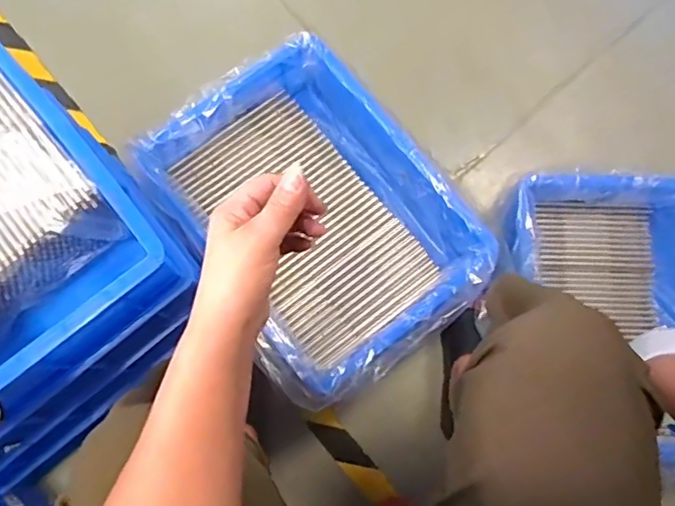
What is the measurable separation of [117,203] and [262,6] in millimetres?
627

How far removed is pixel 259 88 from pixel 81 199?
1.135ft

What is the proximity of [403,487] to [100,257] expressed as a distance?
545mm

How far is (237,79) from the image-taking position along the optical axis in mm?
758

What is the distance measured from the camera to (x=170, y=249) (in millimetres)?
618

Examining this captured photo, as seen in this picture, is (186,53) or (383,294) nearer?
(383,294)

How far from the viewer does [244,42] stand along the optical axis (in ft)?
3.18

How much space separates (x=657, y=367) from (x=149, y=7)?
3.183 ft

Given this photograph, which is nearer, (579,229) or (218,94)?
(218,94)

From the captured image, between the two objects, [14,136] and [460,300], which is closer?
[14,136]

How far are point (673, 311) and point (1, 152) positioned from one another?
932 millimetres

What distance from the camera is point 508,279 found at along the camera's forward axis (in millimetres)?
615

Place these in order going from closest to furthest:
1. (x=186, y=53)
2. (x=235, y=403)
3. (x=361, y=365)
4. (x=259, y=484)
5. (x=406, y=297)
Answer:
(x=235, y=403) < (x=259, y=484) < (x=361, y=365) < (x=406, y=297) < (x=186, y=53)

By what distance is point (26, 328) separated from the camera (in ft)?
1.91

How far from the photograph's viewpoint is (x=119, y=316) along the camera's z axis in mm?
575

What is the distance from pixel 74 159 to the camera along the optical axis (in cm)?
52.6

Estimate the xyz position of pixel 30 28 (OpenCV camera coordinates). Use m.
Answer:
(-0.549, -0.402, 1.010)

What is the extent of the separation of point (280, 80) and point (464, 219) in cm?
33.2

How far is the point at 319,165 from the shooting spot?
797 millimetres

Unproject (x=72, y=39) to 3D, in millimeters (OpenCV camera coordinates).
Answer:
(-473, -381, 1006)

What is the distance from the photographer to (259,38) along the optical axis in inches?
38.43

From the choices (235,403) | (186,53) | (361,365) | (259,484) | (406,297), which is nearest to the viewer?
(235,403)

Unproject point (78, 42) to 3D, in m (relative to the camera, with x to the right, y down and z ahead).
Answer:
(-0.463, -0.376, 1.005)
